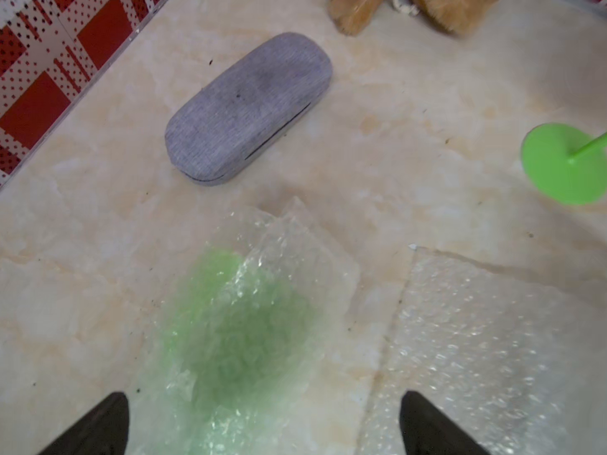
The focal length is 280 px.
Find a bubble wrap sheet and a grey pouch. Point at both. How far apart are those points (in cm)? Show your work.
Bubble wrap sheet: at (534, 364), depth ≈ 21.0 cm
Grey pouch: at (242, 112), depth ≈ 21.9 cm
Difference across the image ≈ 28.4 cm
Depth difference = 21.9 − 21.0 = 0.9 cm
Straight-line distance = √(difference across the image² + depth difference²) = √(28.4² + 0.9²) = 28.4 cm
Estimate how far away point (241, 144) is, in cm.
21.9
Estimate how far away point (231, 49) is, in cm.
28.1
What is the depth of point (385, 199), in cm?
24.3
